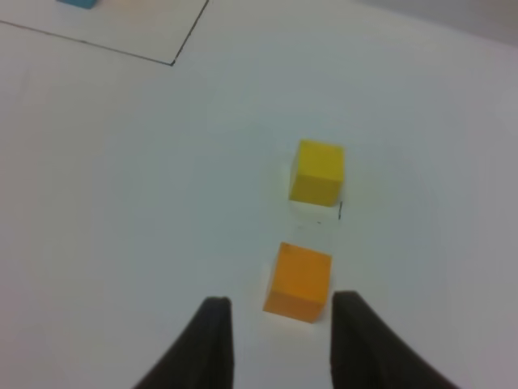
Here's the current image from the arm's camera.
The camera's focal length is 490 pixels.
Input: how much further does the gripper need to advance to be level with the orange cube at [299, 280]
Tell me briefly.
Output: Approximately 203 mm.
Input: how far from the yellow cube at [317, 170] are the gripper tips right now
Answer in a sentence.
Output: The gap is 306 mm.
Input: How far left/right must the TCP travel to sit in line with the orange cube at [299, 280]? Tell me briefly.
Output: Close to 31 mm to the right.
